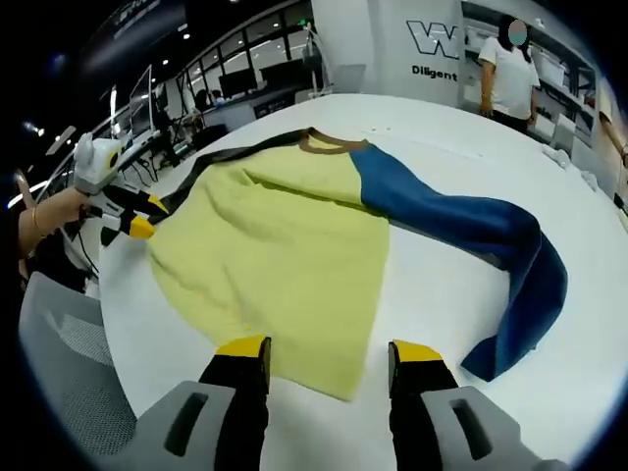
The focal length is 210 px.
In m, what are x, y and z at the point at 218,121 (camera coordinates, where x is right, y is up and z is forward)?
(-1.272, 1.485, 1.895)

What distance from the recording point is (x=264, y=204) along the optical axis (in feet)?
0.781

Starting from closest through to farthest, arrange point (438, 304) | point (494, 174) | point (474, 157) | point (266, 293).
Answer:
point (438, 304) → point (266, 293) → point (494, 174) → point (474, 157)

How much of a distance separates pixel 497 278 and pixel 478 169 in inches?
8.78

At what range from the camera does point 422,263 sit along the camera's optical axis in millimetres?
163

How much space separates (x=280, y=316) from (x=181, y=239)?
177 millimetres

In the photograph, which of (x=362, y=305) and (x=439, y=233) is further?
(x=439, y=233)

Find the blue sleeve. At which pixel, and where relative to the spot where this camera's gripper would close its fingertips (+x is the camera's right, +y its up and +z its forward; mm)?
[490, 235], offset (142, 65, 21)

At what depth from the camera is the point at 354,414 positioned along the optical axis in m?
0.096

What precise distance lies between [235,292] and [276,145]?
31.8cm

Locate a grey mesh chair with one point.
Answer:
[69,373]

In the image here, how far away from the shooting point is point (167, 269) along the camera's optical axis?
18.7 centimetres

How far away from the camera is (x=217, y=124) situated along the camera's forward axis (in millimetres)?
1942

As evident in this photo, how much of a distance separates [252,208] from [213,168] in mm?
180

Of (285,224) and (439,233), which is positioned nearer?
(439,233)

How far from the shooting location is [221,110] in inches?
69.47

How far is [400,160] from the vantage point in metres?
0.286

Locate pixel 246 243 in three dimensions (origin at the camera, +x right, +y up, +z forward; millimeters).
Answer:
(-79, 2, 198)

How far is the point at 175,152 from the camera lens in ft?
2.002
